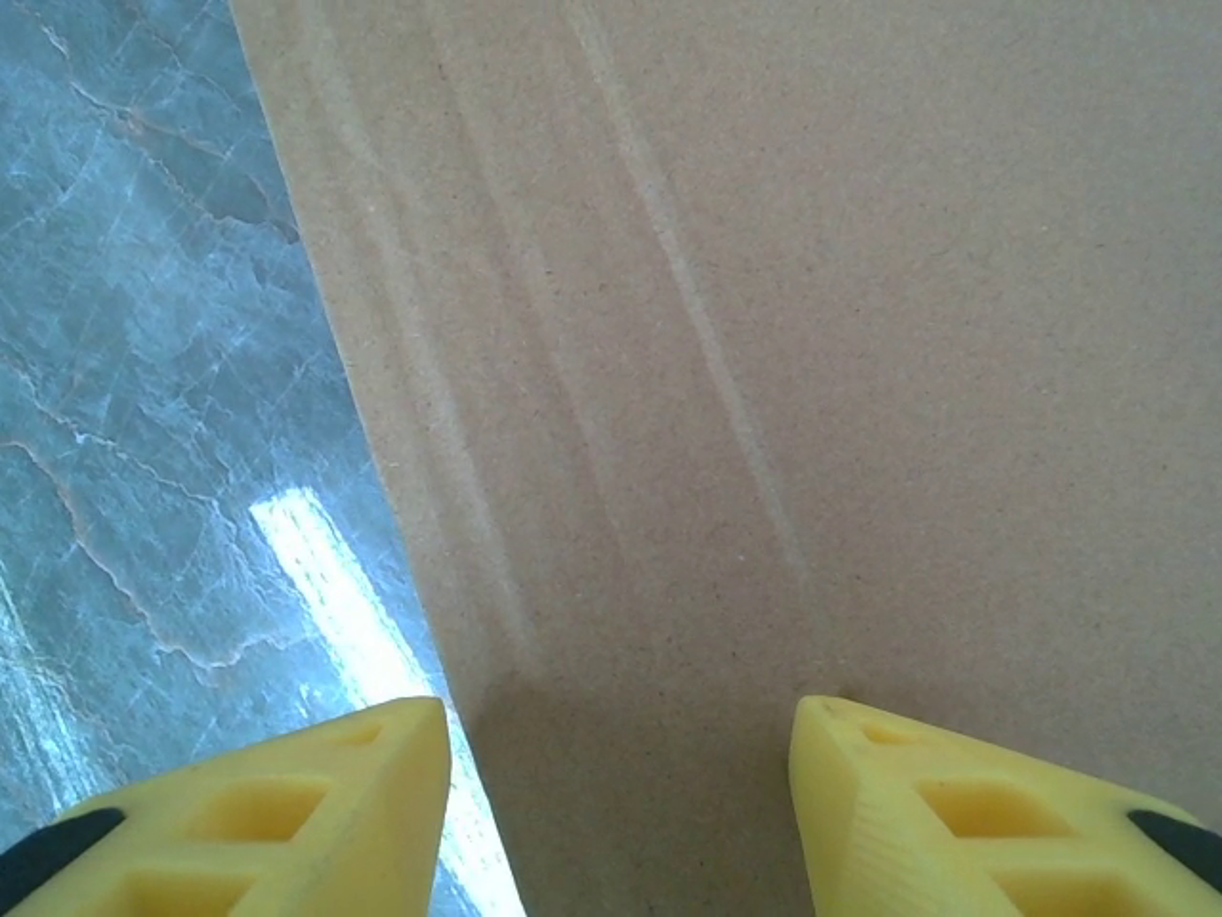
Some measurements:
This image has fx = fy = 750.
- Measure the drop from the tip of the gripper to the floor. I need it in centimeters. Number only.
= 9.7
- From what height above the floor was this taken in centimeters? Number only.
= 19.2
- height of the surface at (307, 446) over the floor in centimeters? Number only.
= 0.0
